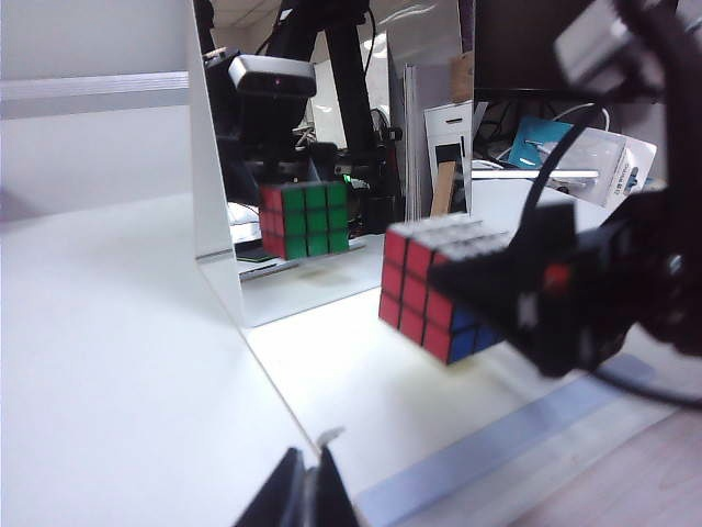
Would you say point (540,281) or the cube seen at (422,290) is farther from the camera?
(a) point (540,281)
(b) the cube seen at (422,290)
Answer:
b
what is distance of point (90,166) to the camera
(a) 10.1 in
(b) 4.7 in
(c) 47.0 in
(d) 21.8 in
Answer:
d
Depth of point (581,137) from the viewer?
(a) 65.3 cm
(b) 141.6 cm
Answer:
a
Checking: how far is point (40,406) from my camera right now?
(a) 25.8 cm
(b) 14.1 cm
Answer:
a
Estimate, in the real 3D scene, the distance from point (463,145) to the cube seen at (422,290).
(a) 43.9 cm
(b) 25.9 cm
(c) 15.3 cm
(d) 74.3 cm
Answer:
c
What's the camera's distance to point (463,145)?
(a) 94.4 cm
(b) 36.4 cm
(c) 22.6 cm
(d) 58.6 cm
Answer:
b
